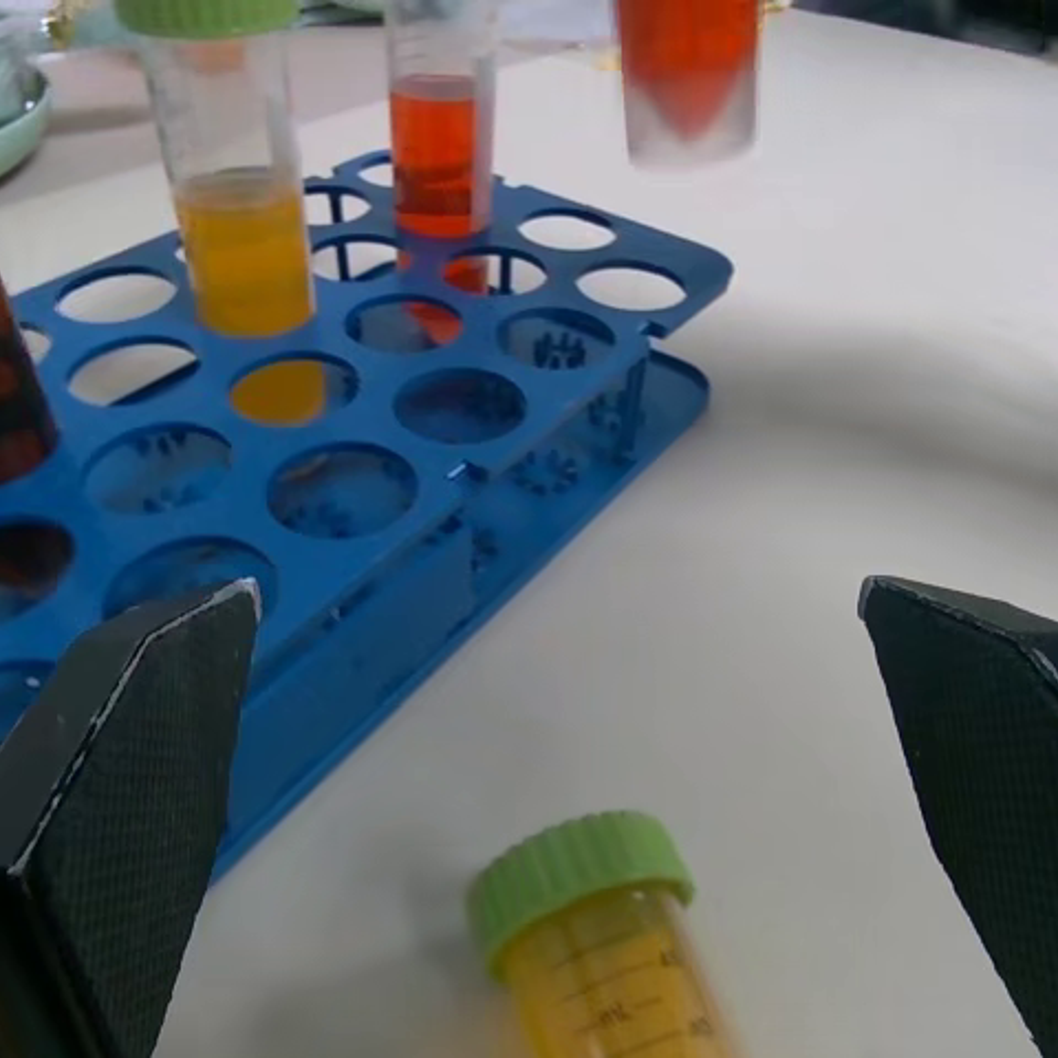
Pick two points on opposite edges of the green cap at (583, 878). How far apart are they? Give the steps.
True size ≈ 3.5 cm
Opposite edges: (471, 921), (673, 844)
Apparent size = √((673 - 471)² + (921 - 844)²) = 216 px
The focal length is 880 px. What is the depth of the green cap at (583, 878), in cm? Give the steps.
Distance from the camera = focal length × true size / apparent size = 880 × 3.5 / 216 = 14.3 cm
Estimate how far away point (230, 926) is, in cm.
15.1
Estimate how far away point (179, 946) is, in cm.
7.5
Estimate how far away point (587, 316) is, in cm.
22.2
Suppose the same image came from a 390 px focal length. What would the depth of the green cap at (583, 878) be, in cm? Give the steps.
Distance from the camera = focal length × true size / apparent size = 390 × 3.5 / 216 = 6.3 cm
